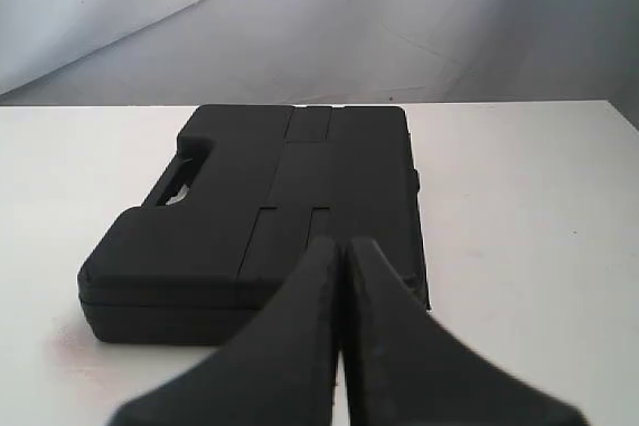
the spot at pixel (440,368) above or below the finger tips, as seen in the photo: Below.
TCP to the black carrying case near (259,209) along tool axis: 25.6 cm.
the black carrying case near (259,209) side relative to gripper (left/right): Left.
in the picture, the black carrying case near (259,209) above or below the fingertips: Above.
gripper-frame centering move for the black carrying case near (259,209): 5.3 cm to the left, 10.4 cm down.
